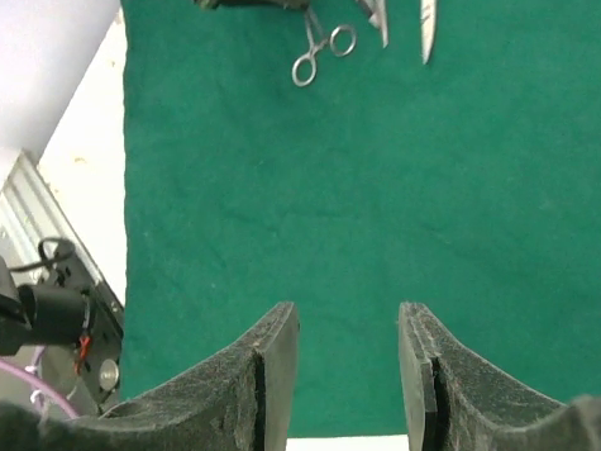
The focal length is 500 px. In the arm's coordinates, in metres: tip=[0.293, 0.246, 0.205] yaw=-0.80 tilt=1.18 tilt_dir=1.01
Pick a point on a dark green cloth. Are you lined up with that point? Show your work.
Dark green cloth: at (558, 184)
Going straight down, the gripper lands at: (509, 338)
Offset right in the picture ≈ 0.038 m
Offset up in the picture ≈ 0.091 m
Picture right, in the arm's axes = (cos(yaw), sin(yaw)) = (cos(-0.80), sin(-0.80)) = (0.697, -0.717)
Picture up, in the arm's axes = (-sin(yaw), cos(yaw)) = (0.717, 0.697)
Move = offset right * picture right + offset up * picture up = 0.038 * (0.697, -0.717) + 0.091 * (0.717, 0.697) = (0.092, 0.036) m
Target = tip + move = (0.293, 0.246) + (0.092, 0.036) = (0.385, 0.282) m
Length of the move = sqrt(0.092^2 + 0.036^2) = 0.099 m
Lined up (within 0.02 m)? 0.099 >= 0.02, so no
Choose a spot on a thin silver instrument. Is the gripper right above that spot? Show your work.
Thin silver instrument: at (322, 41)
Going straight down, the gripper lands at: (509, 338)
Offset right in the picture ≈ -0.135 m
Offset up in the picture ≈ 0.253 m
Picture right, in the arm's axes = (cos(yaw), sin(yaw)) = (cos(-0.80), sin(-0.80)) = (0.697, -0.717)
Picture up, in the arm's axes = (-sin(yaw), cos(yaw)) = (0.717, 0.697)
Move = offset right * picture right + offset up * picture up = -0.135 * (0.697, -0.717) + 0.253 * (0.717, 0.697) = (0.087, 0.273) m
Target = tip + move = (0.293, 0.246) + (0.087, 0.273) = (0.380, 0.519) m
Length of the move = sqrt(0.087^2 + 0.273^2) = 0.287 m
Lined up (within 0.02 m)? 0.287 >= 0.02, so no
